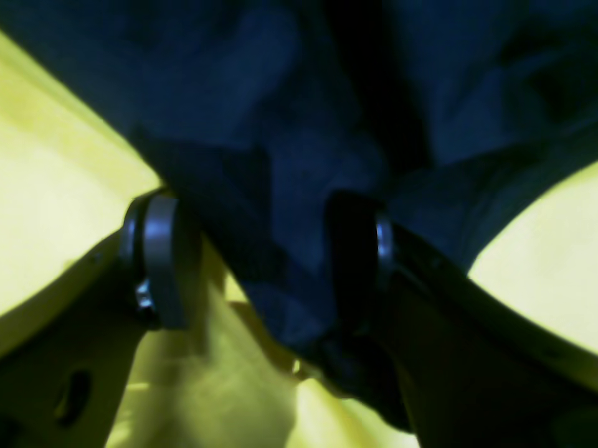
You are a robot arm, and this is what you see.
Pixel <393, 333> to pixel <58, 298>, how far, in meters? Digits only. 0.074
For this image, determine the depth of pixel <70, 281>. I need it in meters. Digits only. 0.067
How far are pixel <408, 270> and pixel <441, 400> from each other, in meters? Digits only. 0.027
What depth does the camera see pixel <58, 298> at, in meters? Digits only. 0.061
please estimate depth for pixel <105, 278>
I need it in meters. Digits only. 0.070
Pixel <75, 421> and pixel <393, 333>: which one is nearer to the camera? pixel <75, 421>
